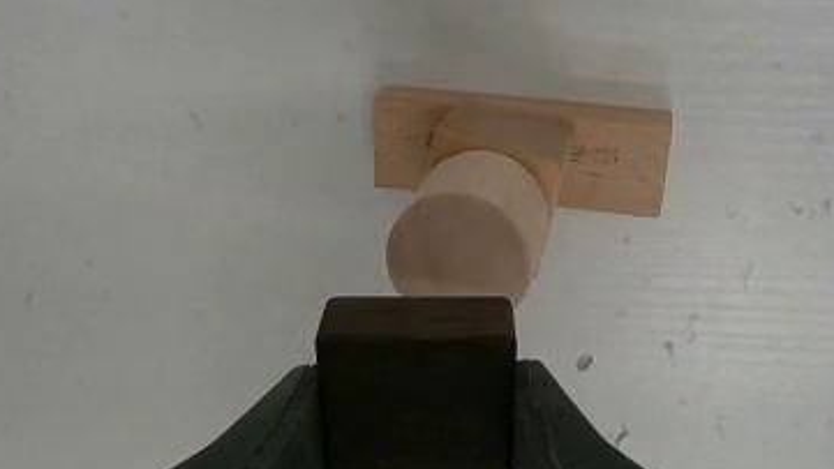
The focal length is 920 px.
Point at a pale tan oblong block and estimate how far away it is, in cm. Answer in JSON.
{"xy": [477, 222], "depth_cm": 17.9}
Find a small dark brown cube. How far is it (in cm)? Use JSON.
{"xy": [414, 370], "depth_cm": 13.7}
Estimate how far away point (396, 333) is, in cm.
13.5
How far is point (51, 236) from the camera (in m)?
0.285
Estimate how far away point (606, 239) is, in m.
0.249
